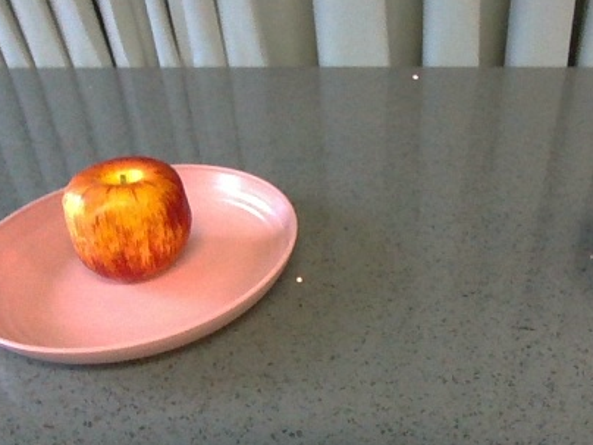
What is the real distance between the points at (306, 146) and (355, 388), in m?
0.29
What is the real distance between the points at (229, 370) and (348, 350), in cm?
6.3
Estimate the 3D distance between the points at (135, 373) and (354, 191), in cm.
22.0
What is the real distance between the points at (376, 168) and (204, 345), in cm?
23.4
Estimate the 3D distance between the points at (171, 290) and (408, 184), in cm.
20.3
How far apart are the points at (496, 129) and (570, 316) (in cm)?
27.4
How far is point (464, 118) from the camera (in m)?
0.58
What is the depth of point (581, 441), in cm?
26.5
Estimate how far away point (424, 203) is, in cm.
44.3
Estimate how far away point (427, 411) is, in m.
0.28
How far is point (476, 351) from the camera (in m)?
0.31
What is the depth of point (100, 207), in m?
0.31
